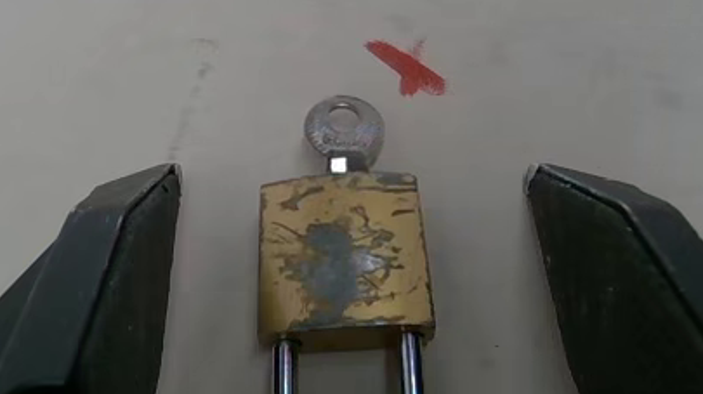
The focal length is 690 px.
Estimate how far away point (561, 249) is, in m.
0.091
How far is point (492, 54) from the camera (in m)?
0.110
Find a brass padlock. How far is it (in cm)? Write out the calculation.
Position in the image: (344, 282)
Edge pixels: (259, 292), (431, 292)
Apparent size = 431 - 259 = 172 px
Real size ≈ 2.2 cm
Distance from the camera = focal length · real size / apparent size = 690 · 2.2 / 172 = 8.8 cm
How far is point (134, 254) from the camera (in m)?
0.082
